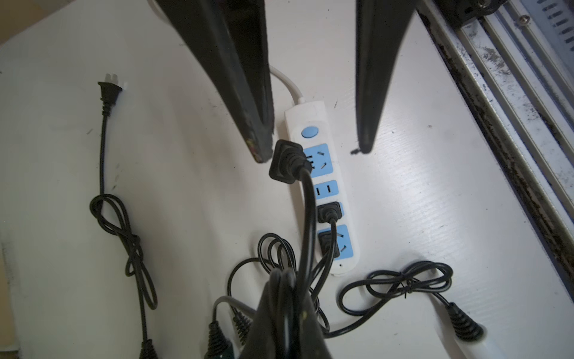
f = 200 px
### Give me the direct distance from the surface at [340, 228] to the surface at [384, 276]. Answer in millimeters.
81

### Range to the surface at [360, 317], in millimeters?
238

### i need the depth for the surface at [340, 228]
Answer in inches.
8.8

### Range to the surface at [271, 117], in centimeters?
8.8

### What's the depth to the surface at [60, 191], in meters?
0.312

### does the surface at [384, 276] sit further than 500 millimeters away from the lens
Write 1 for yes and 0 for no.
0

